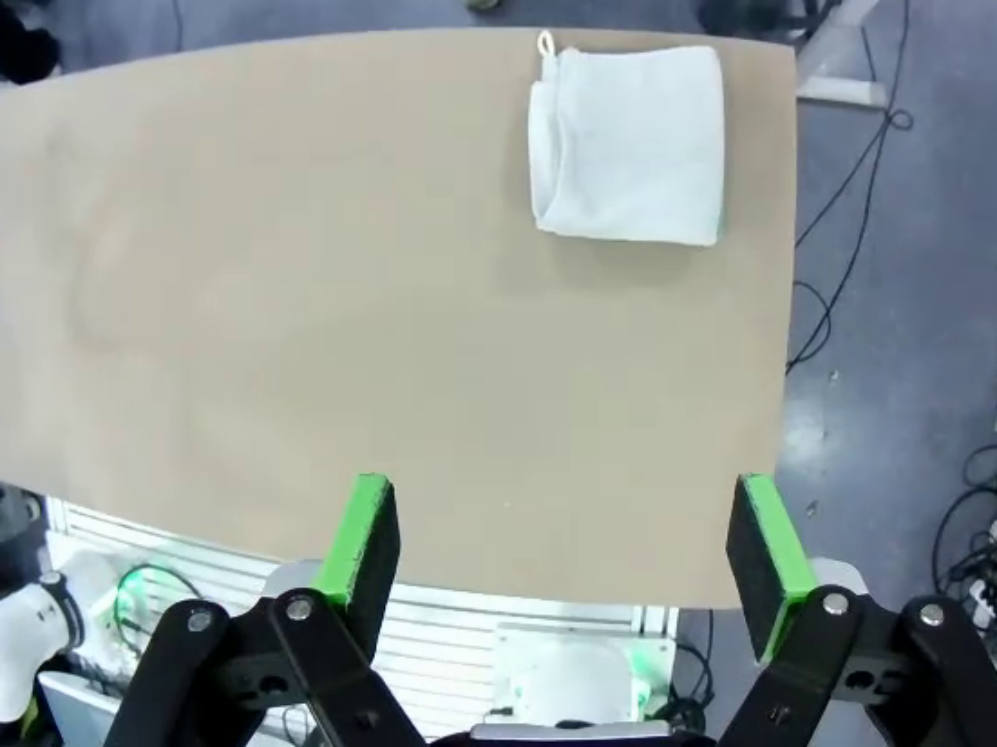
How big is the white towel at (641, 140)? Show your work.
True span: about 17.9 cm
Edges: (529, 132), (722, 147)
Span in the image = sqrt((722 - 529)^2 + (147 - 132)^2) = 194 px
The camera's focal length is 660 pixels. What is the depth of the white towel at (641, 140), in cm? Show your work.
Depth = focal length * true span / span in the image = 660 * 17.9 / 194 = 60.9 cm
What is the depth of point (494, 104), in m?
0.643
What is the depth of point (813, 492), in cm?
151.3
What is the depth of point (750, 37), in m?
1.433
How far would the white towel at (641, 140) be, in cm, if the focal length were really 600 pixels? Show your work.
Depth = focal length * true span / span in the image = 600 * 17.9 / 194 = 55.4 cm
